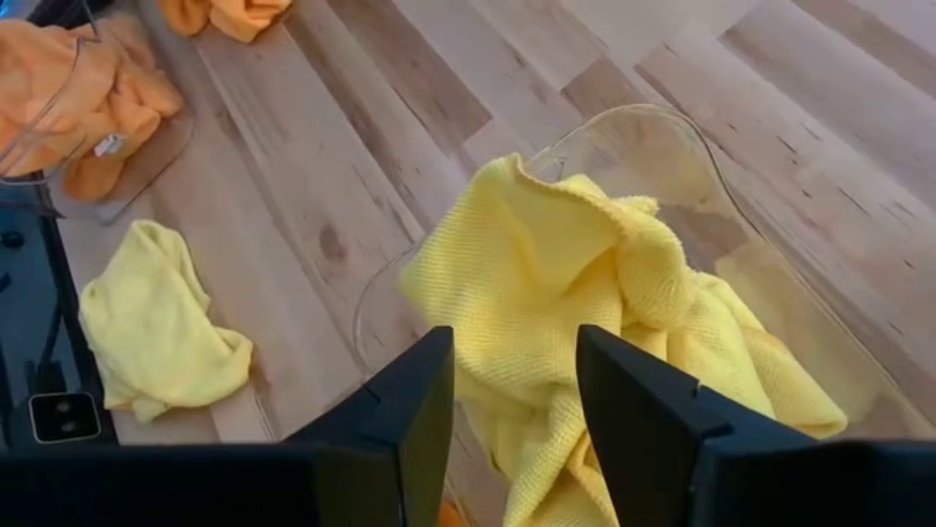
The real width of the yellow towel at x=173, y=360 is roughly 10 centimetres.
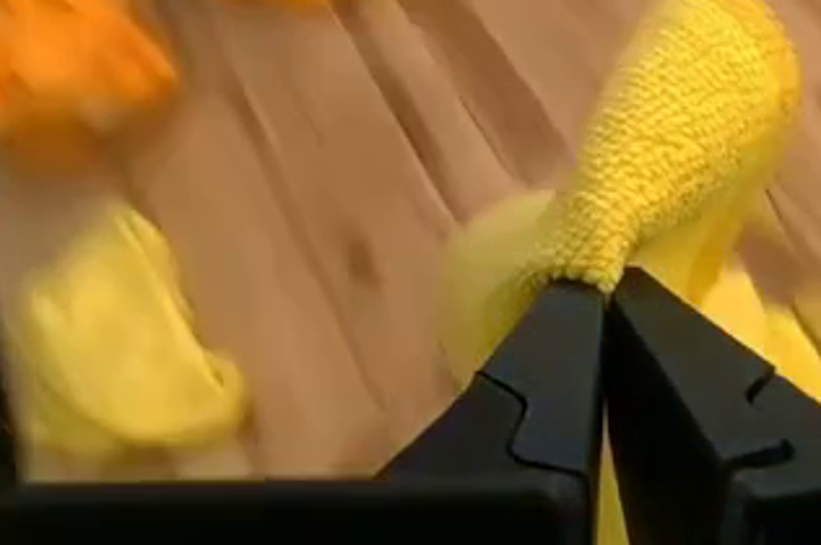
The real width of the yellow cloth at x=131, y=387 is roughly 12 centimetres.
